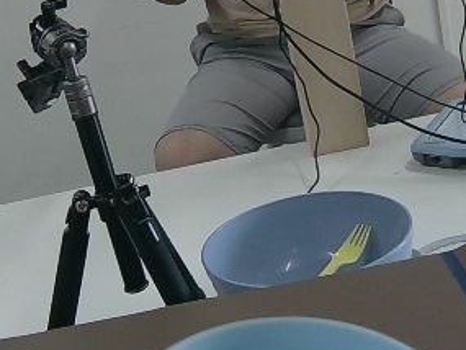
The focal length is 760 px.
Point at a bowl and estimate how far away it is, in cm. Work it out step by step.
Location: (280, 242)
Edge pixels: (201, 258), (409, 215)
Size in the image = √((409 - 201)² + (258 - 215)²) = 212 px
True size ≈ 19.6 cm
Distance from the camera = focal length × true size / size in the image = 760 × 19.6 / 212 = 70.3 cm
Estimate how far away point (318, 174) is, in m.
1.089
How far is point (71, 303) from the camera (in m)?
0.667
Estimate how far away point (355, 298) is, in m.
0.562
